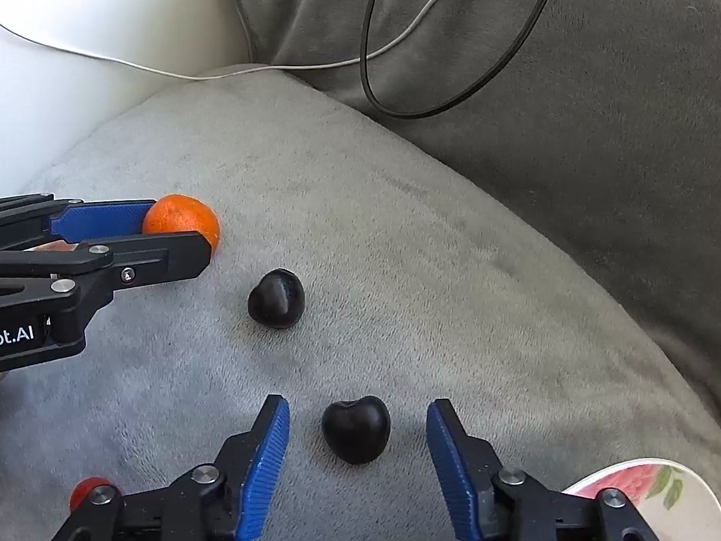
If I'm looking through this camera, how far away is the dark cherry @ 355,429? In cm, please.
Close to 11.2 cm.
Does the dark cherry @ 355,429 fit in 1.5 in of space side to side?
Yep.
